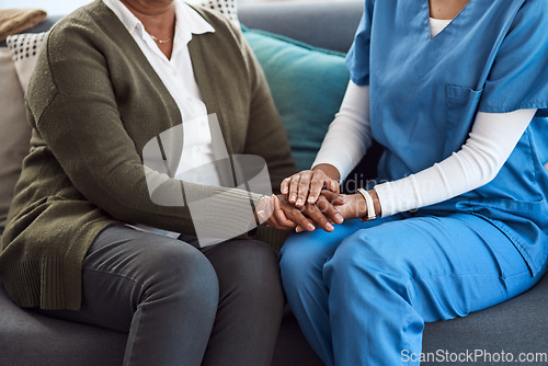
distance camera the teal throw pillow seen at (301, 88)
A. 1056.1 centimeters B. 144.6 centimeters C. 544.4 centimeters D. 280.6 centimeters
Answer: D
